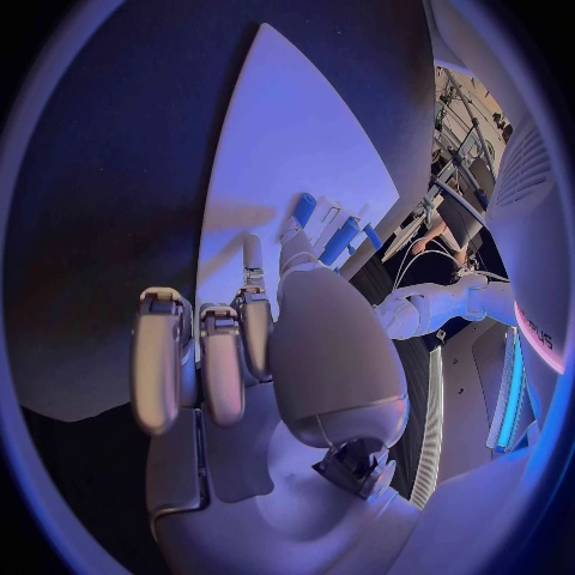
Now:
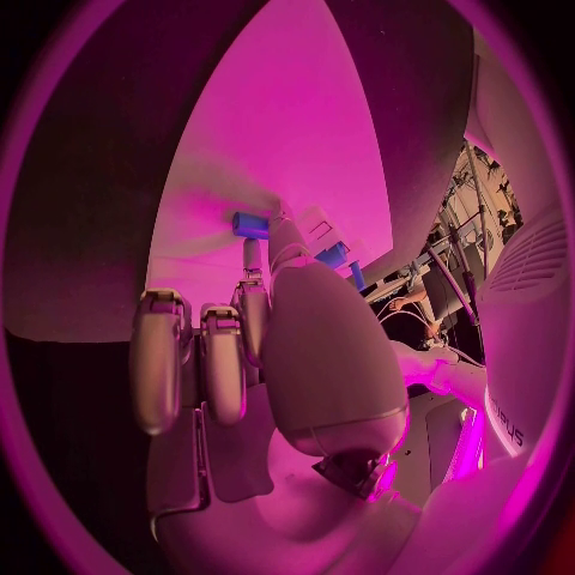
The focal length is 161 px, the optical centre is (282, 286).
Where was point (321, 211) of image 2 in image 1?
[328, 199]
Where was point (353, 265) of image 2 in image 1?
[367, 228]
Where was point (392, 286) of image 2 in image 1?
[410, 230]
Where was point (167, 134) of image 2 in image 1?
[194, 198]
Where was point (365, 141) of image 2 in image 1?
[349, 127]
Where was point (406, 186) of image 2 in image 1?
[395, 140]
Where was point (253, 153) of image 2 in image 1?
[265, 182]
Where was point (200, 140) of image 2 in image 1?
[223, 192]
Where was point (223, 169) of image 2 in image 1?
[245, 204]
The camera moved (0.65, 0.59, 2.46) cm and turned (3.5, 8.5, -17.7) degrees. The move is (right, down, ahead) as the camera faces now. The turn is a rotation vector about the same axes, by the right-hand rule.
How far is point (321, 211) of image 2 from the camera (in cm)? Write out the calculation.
Same point in image 1: (328, 199)
Lens distortion: too large to triangulate
Estimated depth ~ 13.4 cm
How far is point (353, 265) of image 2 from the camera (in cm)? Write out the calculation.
Same point in image 1: (367, 228)
Lens distortion: too large to triangulate
Estimated depth ~ 26.8 cm
